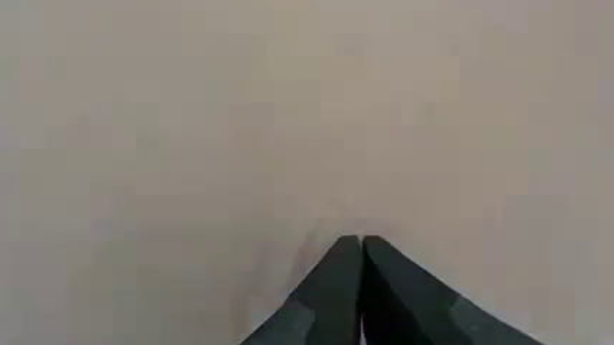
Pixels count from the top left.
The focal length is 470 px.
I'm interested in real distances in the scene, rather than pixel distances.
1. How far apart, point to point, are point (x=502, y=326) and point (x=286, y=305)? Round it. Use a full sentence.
The distance of point (x=502, y=326) from point (x=286, y=305) is about 3 centimetres.
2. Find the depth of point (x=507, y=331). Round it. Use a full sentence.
From the viewpoint of this photo, point (x=507, y=331) is 6 centimetres away.
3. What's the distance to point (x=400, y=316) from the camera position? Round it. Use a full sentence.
The distance from the camera to point (x=400, y=316) is 7 centimetres.
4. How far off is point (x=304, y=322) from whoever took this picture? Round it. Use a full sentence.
The depth at point (x=304, y=322) is 6 centimetres.
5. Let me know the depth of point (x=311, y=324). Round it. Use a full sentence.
Point (x=311, y=324) lies at roughly 6 centimetres from the camera.
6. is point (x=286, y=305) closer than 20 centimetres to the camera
yes
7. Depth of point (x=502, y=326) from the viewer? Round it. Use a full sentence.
The depth at point (x=502, y=326) is 6 centimetres.
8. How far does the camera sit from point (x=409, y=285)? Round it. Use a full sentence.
Point (x=409, y=285) has a depth from the camera of 8 centimetres.
